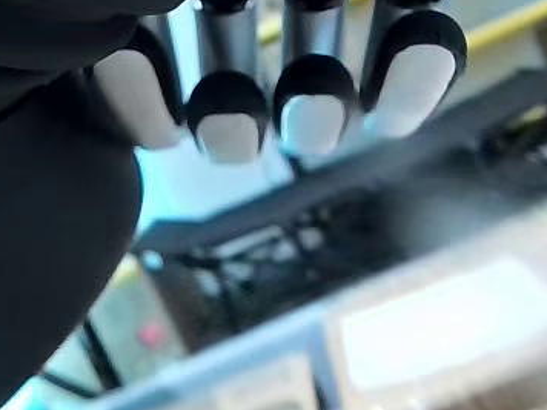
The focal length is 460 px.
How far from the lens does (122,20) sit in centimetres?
6.9

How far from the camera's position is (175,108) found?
0.103m

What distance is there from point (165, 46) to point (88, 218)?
0.039 m

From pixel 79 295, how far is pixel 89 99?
4.4 cm

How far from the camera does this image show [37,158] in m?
0.084

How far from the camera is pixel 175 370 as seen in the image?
444 mm

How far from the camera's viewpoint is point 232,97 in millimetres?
103

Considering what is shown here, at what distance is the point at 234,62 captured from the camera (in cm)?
10.8

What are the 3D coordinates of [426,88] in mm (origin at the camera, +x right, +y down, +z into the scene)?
(34, -26, 104)

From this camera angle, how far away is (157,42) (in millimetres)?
90

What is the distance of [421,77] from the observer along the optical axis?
0.101 metres

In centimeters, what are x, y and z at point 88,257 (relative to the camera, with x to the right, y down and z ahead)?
(-4.0, 1.1, 9.8)

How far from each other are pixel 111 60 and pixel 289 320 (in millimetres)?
369

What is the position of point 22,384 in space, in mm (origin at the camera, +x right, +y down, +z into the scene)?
(-54, 39, 100)

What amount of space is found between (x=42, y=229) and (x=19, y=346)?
0.087 feet

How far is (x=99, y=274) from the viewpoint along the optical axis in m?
0.102
